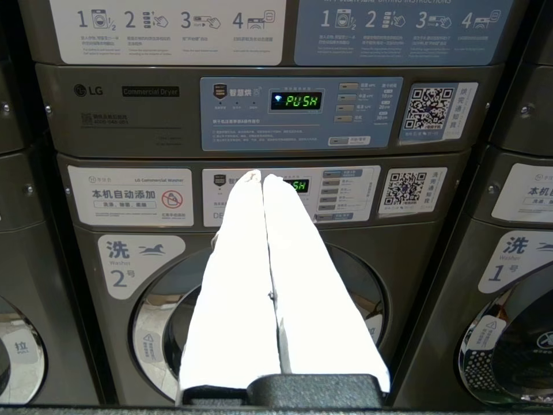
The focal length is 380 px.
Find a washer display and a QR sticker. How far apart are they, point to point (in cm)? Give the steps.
Washer display: at (499, 353), depth ~ 82.4 cm
QR sticker: at (430, 101), depth ~ 54.7 cm
Difference in the image plane ~ 55.8 cm
Depth difference = 82.4 - 54.7 = 27.7 cm
Total distance = sqrt(difference in the image plane**2 + depth difference**2) = sqrt(55.8**2 + 27.7**2) = 62.3 cm
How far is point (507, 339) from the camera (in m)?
0.81
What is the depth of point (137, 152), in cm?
55.5
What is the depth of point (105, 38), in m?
0.47
